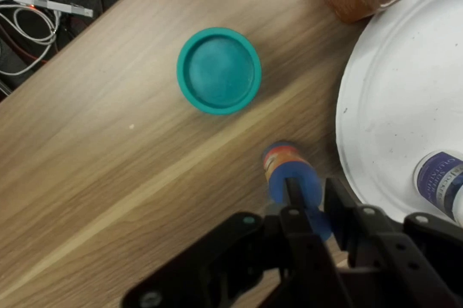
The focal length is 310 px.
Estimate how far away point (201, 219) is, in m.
0.28
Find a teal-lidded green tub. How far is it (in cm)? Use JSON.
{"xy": [219, 71], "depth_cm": 19.3}
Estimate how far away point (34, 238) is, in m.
0.29
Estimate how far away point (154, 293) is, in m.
0.08
